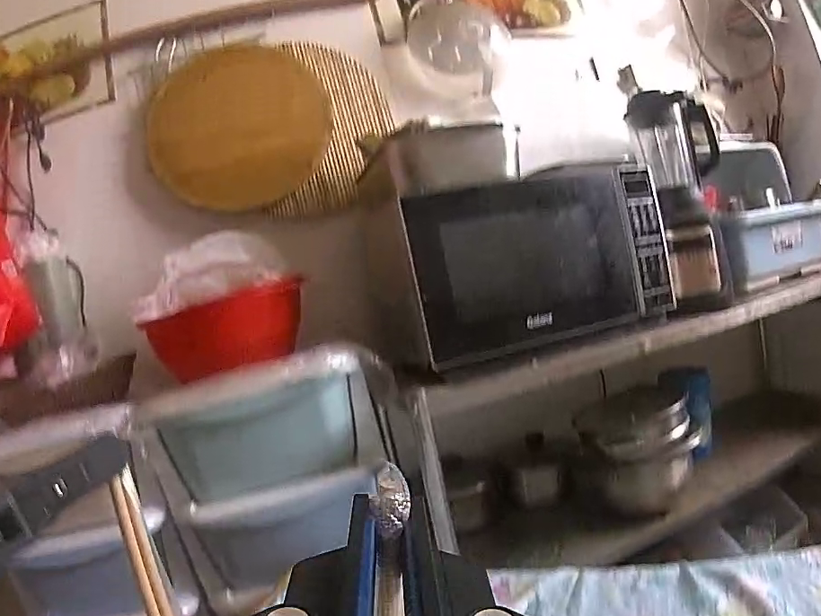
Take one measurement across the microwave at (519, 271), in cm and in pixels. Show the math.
True size ~ 26.3 cm
Opposite edges: (510, 181), (527, 351)
Size in pixels = sqrt((527 - 510)**2 + (351 - 181)**2) = 171 px
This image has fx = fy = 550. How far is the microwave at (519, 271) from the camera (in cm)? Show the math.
Depth = focal length * true size / size in pixels = 550 * 26.3 / 171 = 84.6 cm
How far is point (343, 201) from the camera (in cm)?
107.3
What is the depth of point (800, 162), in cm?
123.4
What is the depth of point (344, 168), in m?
1.057
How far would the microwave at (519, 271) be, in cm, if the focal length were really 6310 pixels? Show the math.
Depth = focal length * true size / size in pixels = 6310 * 26.3 / 171 = 970.5 cm
